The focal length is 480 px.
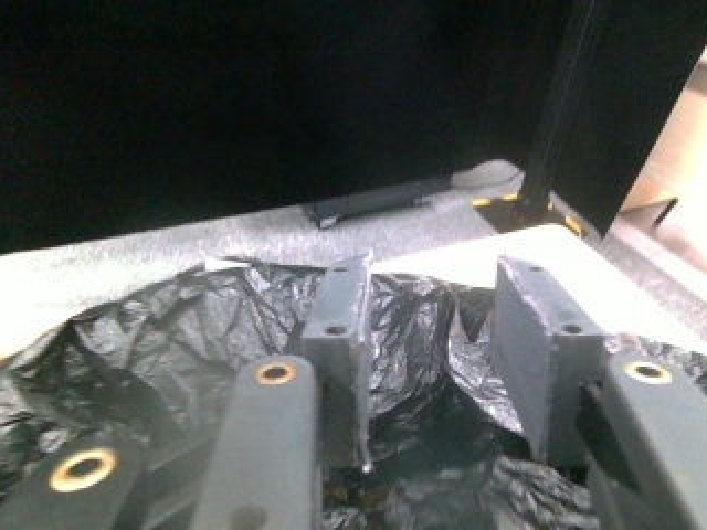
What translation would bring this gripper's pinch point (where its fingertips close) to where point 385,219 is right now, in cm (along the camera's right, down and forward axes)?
(10.1, -17.0, 162.4)

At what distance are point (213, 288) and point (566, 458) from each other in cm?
14.9

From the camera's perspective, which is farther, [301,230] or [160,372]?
[301,230]

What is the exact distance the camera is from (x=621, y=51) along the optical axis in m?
1.261

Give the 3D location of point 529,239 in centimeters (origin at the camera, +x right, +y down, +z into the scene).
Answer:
(26.3, -3.8, 69.8)

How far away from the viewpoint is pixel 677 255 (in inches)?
67.97

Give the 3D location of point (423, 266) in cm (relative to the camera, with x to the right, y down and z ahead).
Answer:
(9.6, 0.2, 65.3)

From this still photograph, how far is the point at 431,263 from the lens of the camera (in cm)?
65.7

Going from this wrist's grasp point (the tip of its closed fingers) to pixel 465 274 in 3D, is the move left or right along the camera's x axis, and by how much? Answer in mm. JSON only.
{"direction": "right", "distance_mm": 132}

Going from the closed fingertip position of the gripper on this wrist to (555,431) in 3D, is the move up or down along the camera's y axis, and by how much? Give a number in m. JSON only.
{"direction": "down", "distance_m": 0.023}

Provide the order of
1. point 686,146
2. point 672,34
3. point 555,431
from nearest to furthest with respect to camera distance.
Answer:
point 555,431, point 672,34, point 686,146

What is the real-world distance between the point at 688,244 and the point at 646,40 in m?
0.955

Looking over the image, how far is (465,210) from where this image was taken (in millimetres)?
1799

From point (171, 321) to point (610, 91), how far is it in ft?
4.925

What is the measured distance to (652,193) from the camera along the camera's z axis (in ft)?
6.475

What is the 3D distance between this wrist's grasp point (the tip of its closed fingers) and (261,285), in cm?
11.1

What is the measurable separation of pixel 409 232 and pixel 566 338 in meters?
1.616

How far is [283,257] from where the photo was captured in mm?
1552

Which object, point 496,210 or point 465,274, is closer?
point 465,274

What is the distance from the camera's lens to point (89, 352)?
17.7cm

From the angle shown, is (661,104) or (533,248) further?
(661,104)

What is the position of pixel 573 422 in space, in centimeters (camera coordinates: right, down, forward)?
(3.9, 2.8, 8.1)

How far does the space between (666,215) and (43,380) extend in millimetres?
2272

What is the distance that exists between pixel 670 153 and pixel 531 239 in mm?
1307

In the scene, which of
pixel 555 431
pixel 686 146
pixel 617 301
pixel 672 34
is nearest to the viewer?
pixel 555 431

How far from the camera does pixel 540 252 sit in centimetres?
67.2

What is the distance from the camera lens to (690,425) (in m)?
0.059
